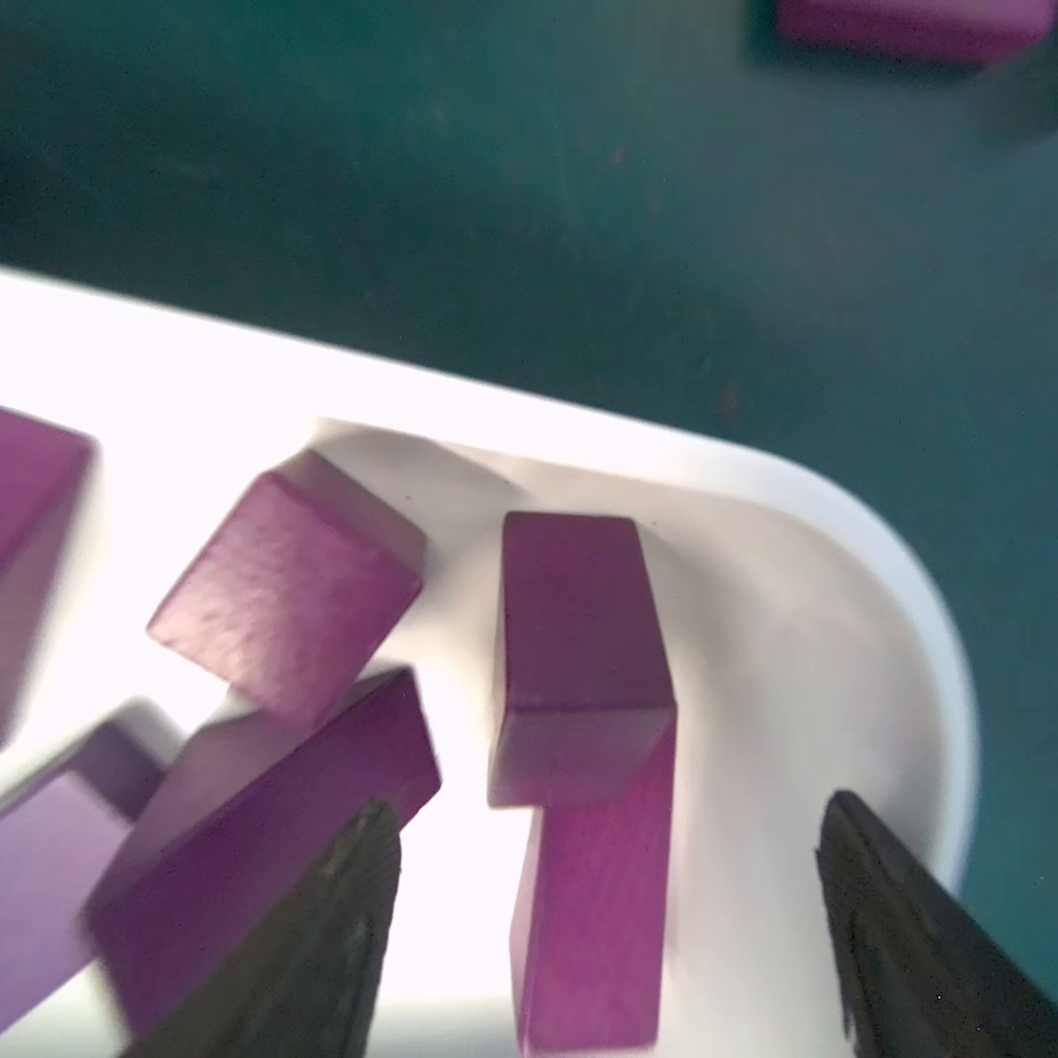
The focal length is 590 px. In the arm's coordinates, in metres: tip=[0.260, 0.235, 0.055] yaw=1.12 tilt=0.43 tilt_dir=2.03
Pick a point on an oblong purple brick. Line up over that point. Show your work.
Oblong purple brick: at (264, 791)
Going straight down, the gripper lands at: (574, 781)
Offset right in the image ≈ -0.053 m
Offset up in the image ≈ 0.006 m
Image right, in the arm's axes = (cos(yaw), sin(yaw)) = (cos(1.12), sin(1.12)) = (0.436, 0.900)
Image up, in the arm's axes = (-sin(yaw), cos(yaw)) = (-0.900, 0.436)
Move = offset right × image right + offset up × image up = -0.053 × (0.436, 0.900) + 0.006 × (-0.900, 0.436) = (-0.029, -0.045) m
New position = tip + move = (0.260, 0.235) + (-0.029, -0.045) = (0.231, 0.190) m
Length of the move = √((-0.029)² + (-0.045)²) = 0.054 m
Lined up already (within 0.02 m)? 0.054 ≥ 0.02, so no
